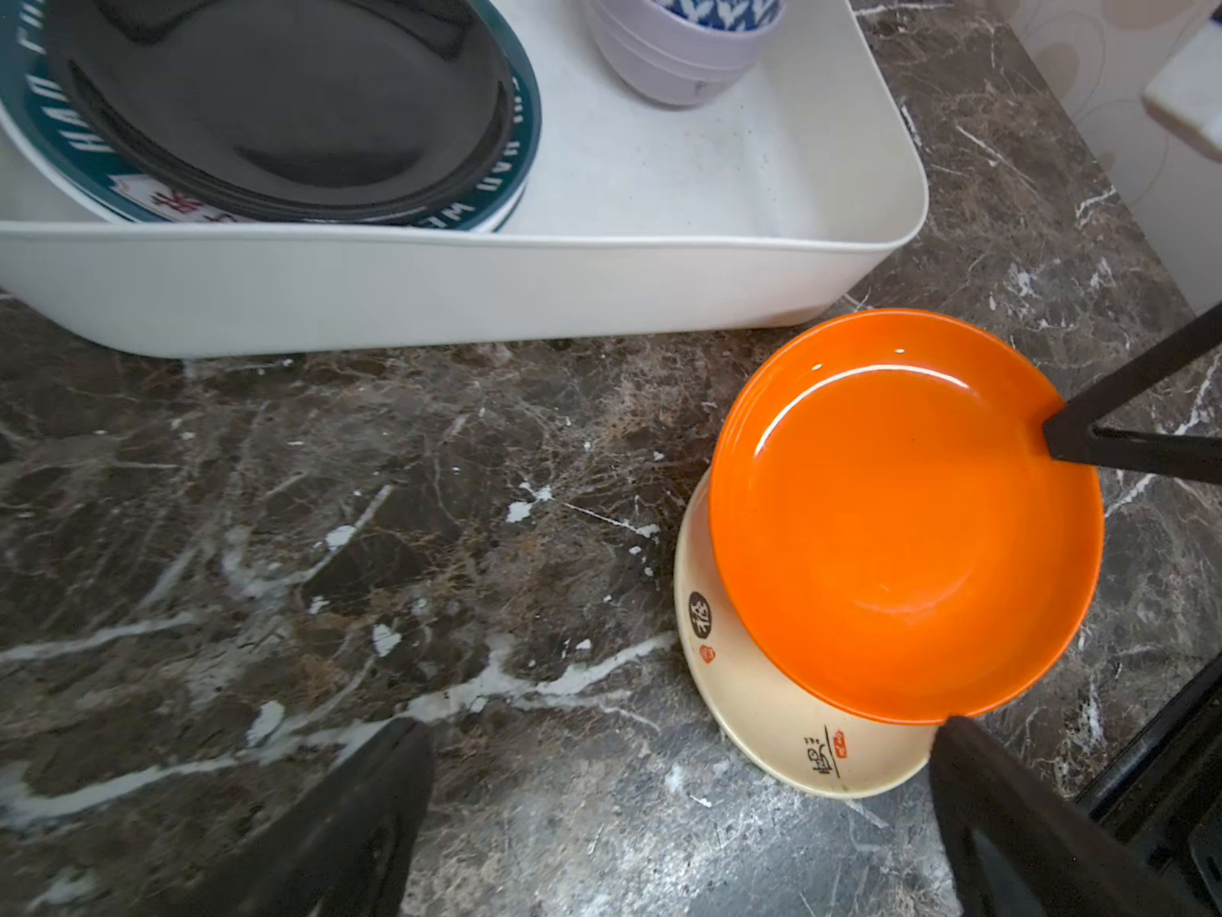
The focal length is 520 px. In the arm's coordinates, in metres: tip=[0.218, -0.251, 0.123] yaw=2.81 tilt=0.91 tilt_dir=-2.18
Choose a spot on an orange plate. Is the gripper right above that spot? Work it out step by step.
Orange plate: pixel (905, 529)
Where the gripper would land: (568, 720)
Gap right in the picture ≈ 0.124 m
Gap up in the picture ≈ 0.066 m
Picture right, in the arm's axes = (cos(yaw), sin(yaw)) = (cos(2.81), sin(2.81)) = (-0.946, 0.326)
Picture up, in the arm's axes = (-sin(yaw), cos(yaw)) = (-0.326, -0.946)
Move = gap right * picture right + gap up * picture up = 0.124 * (-0.946, 0.326) + 0.066 * (-0.326, -0.946) = (-0.139, -0.022) m
New position = tip + move = (0.218, -0.251) + (-0.139, -0.022) = (0.079, -0.273) m
Length of the move = sqrt((-0.139)^2 + (-0.022)^2) = 0.141 m
Lined up (within 0.02 m)? 0.141 >= 0.02, so no
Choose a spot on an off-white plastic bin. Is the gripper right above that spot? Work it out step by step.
Off-white plastic bin: pixel (721, 215)
Where the gripper would land: (568, 720)
Gap right in the picture ≈ 0.068 m
Gap up in the picture ≈ 0.250 m
Picture right, in the arm's axes = (cos(yaw), sin(yaw)) = (cos(2.81), sin(2.81)) = (-0.946, 0.326)
Picture up, in the arm's axes = (-sin(yaw), cos(yaw)) = (-0.326, -0.946)
Move = gap right * picture right + gap up * picture up = 0.068 * (-0.946, 0.326) + 0.250 * (-0.326, -0.946) = (-0.146, -0.214) m
New position = tip + move = (0.218, -0.251) + (-0.146, -0.214) = (0.072, -0.465) m
Length of the move = sqrt((-0.146)^2 + (-0.214)^2) = 0.259 m
Lined up (within 0.02 m)? 0.259 >= 0.02, so no
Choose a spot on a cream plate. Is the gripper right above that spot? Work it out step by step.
Cream plate: pixel (844, 756)
Where the gripper would land: (568, 720)
Gap right in the picture ≈ 0.115 m
Gap up in the picture ≈ -0.015 m
Picture right, in the arm's axes = (cos(yaw), sin(yaw)) = (cos(2.81), sin(2.81)) = (-0.946, 0.326)
Picture up, in the arm's axes = (-sin(yaw), cos(yaw)) = (-0.326, -0.946)
Move = gap right * picture right + gap up * picture up = 0.115 * (-0.946, 0.326) + (-0.015) * (-0.326, -0.946) = (-0.104, 0.052) m
New position = tip + move = (0.218, -0.251) + (-0.104, 0.052) = (0.114, -0.199) m
Length of the move = sqrt((-0.104)^2 + 0.052^2) = 0.116 m
Lined up (within 0.02 m)? 0.116 >= 0.02, so no
